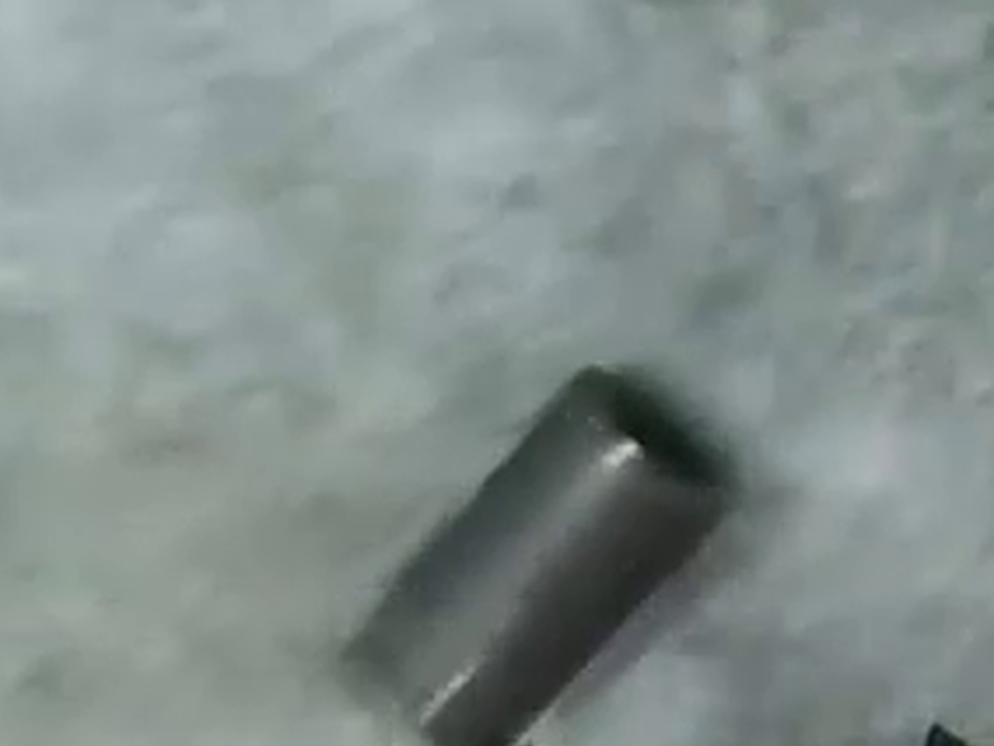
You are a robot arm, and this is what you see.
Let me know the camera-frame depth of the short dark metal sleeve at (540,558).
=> 15 cm.
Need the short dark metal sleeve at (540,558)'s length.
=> Roughly 4 cm.
